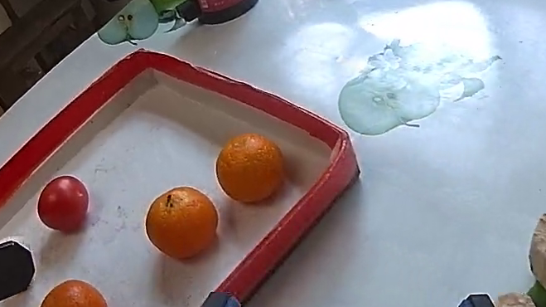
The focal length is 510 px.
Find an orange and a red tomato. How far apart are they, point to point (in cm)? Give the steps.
Orange: pixel (182, 217), depth: about 22.9 cm
Red tomato: pixel (63, 202), depth: about 26.2 cm
Offset in the image plane: about 8.7 cm
Depth offset = 26.2 - 22.9 = 3.3 cm
Straight-line distance = sqrt(offset in the image plane^2 + depth offset^2) = sqrt(8.7^2 + 3.3^2) = 9.3 cm
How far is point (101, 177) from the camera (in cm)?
30.2
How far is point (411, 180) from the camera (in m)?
0.25
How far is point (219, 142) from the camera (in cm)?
29.9
